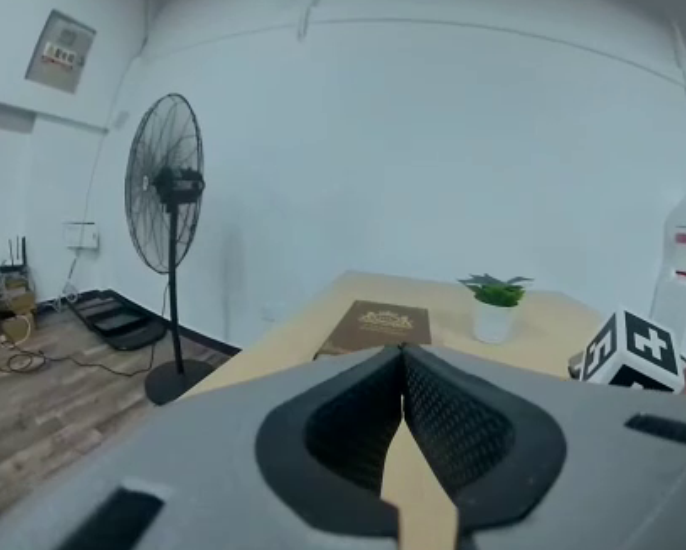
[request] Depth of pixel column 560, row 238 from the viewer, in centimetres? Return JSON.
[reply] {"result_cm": 97.0}
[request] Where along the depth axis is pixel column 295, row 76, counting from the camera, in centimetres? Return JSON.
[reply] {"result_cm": 114.9}
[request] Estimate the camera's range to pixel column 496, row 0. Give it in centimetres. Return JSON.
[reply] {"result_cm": 72.5}
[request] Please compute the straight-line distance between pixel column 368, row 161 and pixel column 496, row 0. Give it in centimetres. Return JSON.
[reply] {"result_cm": 123.3}
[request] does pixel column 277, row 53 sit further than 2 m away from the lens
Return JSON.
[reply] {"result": false}
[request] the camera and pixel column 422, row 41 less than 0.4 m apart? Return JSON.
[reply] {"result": false}
